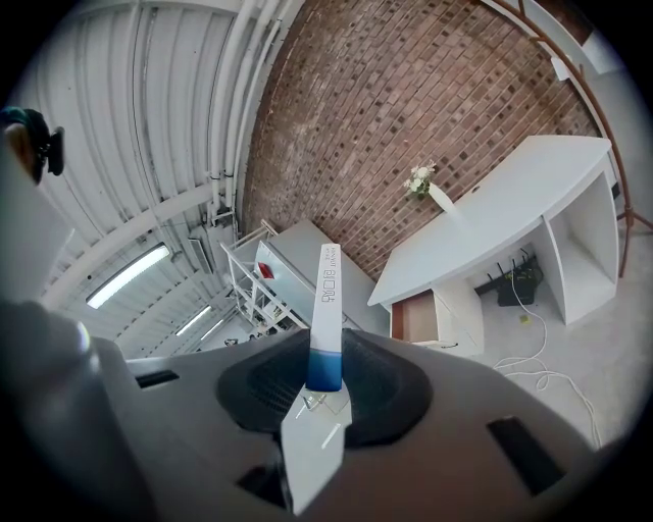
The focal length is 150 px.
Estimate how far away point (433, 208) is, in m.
0.89
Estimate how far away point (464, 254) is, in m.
0.45
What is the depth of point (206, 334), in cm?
496.2
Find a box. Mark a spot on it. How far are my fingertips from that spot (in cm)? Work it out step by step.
Where the fingertips would meet: at (317, 329), depth: about 10.7 cm
Box: at (321, 317), depth: about 11.5 cm
Forward = object depth - fingertip depth = 11.5 - 10.7 = 0.8 cm
Right of the fingertips: about 0.3 cm
Down from the fingertips: about -0.6 cm
Straight-line distance = sqrt(forward^2 + right^2 + down^2) = sqrt(0.8^2 + 0.3^2 + (-0.6)^2) = 1.0 cm
